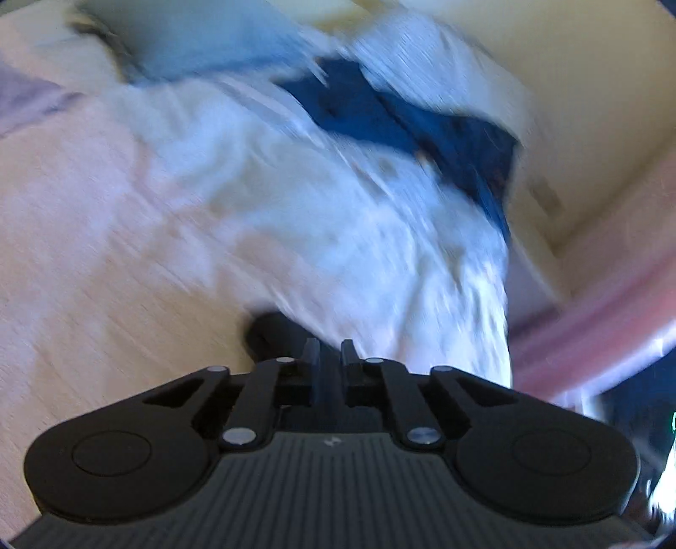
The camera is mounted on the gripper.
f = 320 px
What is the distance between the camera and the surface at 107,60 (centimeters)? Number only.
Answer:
31.3
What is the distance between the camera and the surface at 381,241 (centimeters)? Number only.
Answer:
37.8
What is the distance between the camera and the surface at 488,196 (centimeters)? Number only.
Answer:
64.1
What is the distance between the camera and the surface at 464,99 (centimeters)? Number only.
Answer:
74.0
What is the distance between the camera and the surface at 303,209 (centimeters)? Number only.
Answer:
34.8
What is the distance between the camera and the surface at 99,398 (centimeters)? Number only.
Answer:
15.3
